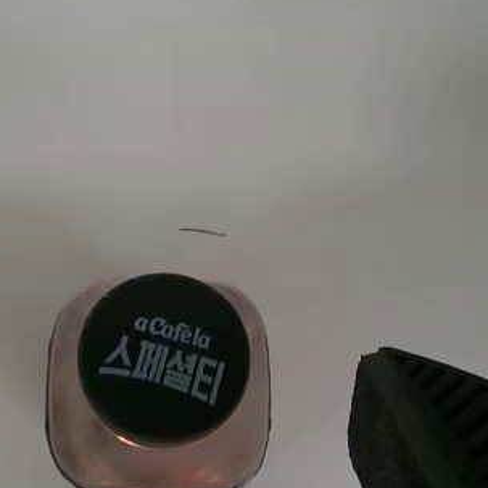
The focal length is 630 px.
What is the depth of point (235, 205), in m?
0.325
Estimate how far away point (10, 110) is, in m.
0.332
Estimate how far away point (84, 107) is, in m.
0.334
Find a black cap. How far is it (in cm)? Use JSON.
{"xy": [163, 342], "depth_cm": 13.8}
